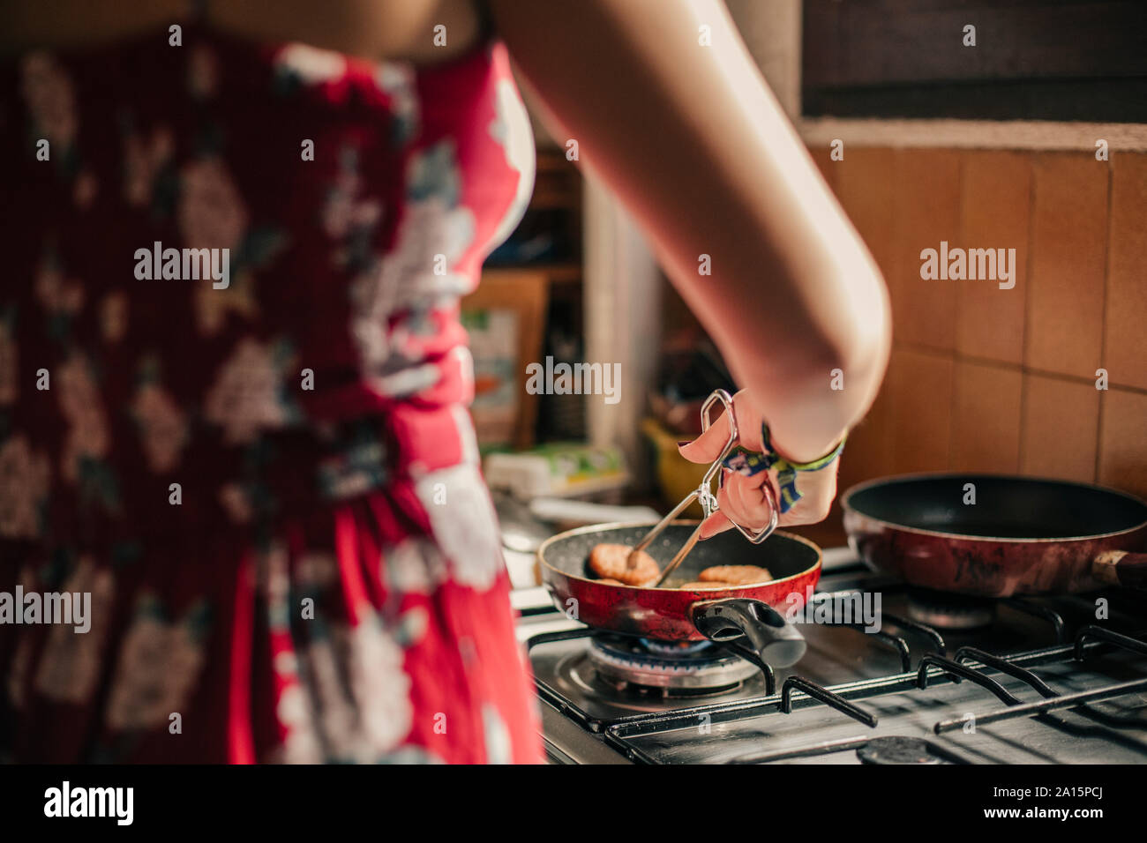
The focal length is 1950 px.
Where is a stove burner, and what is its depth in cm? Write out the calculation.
Location: (668, 663)
Edges: (589, 655), (757, 672)
Span in pixels = √((757 − 589)² + (672 − 655)²) = 169 px
Actual span ≈ 12.9 cm
Depth = focal length × actual span / span in pixels = 1950 × 12.9 / 169 = 148.8 cm
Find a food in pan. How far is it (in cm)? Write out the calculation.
Location: (735, 575)
Edges: (698, 575), (772, 575)
Span in pixels = 772 − 698 = 74 px
Actual span ≈ 6.0 cm
Depth = focal length × actual span / span in pixels = 1950 × 6.0 / 74 = 158.1 cm
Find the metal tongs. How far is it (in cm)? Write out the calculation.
Location: (709, 495)
Edges: (656, 586), (732, 398)
Span in pixels = √((732 − 656)² + (586 − 398)²) = 203 px
Actual span ≈ 14.5 cm
Depth = focal length × actual span / span in pixels = 1950 × 14.5 / 203 = 139.3 cm
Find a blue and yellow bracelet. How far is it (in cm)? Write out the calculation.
Location: (780, 465)
Edges: (723, 461), (830, 464)
Span in pixels = √((830 − 723)² + (464 − 461)²) = 107 px
Actual span ≈ 6.4 cm
Depth = focal length × actual span / span in pixels = 1950 × 6.4 / 107 = 116.6 cm
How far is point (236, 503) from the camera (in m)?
1.005
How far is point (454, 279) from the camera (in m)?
1.032
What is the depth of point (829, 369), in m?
1.034
